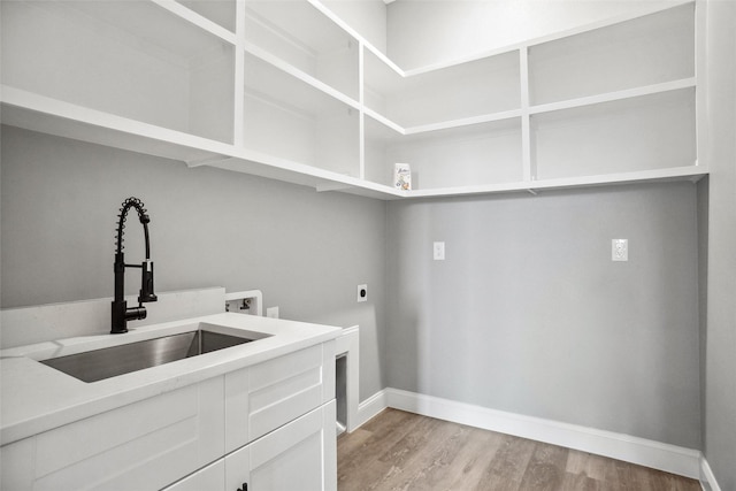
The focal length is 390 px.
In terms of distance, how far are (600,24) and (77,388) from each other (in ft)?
8.40

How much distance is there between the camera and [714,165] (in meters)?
1.64

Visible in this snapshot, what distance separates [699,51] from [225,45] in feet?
6.87

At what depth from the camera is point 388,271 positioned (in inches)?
114

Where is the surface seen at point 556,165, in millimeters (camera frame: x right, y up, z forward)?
(1121, 480, 2311)

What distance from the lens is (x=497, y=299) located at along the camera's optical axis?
2.47 meters

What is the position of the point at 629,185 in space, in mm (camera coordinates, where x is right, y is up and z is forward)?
(1421, 325, 2105)

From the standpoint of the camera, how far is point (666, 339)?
2027 mm

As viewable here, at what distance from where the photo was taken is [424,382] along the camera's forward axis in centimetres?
272

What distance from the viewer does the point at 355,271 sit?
2541 mm

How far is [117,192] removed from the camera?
1351 mm

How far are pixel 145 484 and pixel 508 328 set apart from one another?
6.91 feet

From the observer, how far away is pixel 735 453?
138 cm

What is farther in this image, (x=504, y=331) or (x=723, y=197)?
(x=504, y=331)

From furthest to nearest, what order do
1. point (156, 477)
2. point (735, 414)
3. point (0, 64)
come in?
point (735, 414)
point (0, 64)
point (156, 477)

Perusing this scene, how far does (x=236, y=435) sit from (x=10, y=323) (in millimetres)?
686

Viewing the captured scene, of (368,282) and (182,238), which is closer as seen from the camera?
(182,238)

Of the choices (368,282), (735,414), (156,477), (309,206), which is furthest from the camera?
(368,282)

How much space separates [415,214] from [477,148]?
0.61m

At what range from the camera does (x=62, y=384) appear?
0.80 metres

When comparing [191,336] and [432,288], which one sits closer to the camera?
[191,336]

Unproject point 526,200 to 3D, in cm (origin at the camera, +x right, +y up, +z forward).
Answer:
(97, 28, 238)

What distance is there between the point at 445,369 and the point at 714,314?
1.48m
